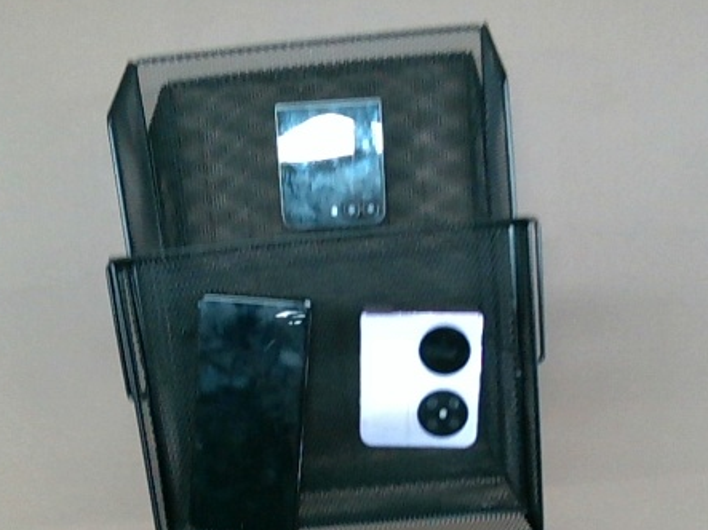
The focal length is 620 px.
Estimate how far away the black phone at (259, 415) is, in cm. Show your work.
Real span ≈ 6.8 cm
Edges: (195, 412), (301, 417)
Span in pixels = √((301 - 195)² + (417 - 412)²) = 106 px
Depth = focal length · real span / span in pixels = 620 · 6.8 / 106 = 39.8 cm
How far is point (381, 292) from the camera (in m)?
0.51
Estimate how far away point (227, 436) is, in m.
0.40
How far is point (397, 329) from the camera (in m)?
0.38
